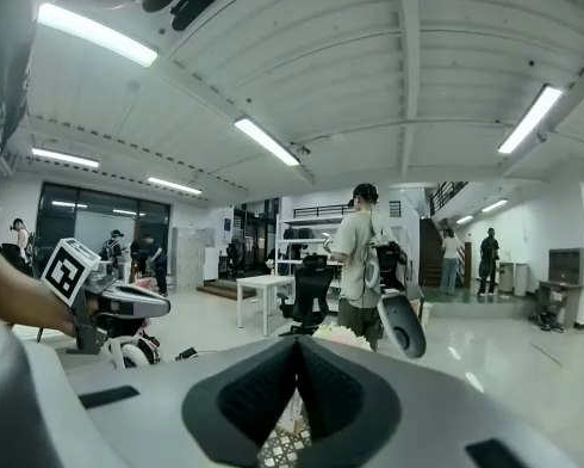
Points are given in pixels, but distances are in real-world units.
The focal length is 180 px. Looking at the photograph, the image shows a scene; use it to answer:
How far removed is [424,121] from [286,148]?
70.12 inches

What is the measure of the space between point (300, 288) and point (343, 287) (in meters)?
0.817

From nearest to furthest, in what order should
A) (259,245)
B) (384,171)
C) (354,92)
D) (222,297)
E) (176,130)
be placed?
1. (354,92)
2. (176,130)
3. (384,171)
4. (222,297)
5. (259,245)

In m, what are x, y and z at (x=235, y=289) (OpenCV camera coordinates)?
(-1.538, 1.482, 4.607)

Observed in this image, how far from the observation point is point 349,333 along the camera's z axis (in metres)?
0.295

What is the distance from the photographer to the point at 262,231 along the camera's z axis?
519.8cm

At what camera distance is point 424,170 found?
289.1 centimetres

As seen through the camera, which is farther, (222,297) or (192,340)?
(222,297)

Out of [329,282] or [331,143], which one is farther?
[331,143]

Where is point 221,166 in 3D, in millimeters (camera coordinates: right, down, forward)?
(-1431, -1377, 3452)

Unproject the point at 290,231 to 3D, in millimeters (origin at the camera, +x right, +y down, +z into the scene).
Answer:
(-37, -63, 3764)

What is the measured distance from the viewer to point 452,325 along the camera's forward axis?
209.5cm

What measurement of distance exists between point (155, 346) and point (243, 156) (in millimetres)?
3087

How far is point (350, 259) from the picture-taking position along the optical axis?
4.040ft

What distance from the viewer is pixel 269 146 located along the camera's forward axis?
2.172m

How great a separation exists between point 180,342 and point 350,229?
7.850 feet

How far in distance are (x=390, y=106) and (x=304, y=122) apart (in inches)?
42.81

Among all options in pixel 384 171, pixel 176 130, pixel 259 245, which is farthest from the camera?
pixel 259 245

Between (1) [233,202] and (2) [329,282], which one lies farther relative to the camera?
(1) [233,202]

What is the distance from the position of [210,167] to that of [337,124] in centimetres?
259.9

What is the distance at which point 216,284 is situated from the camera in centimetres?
503.8

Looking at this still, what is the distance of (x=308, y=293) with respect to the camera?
1981 mm

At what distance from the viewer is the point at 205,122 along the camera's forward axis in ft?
7.041
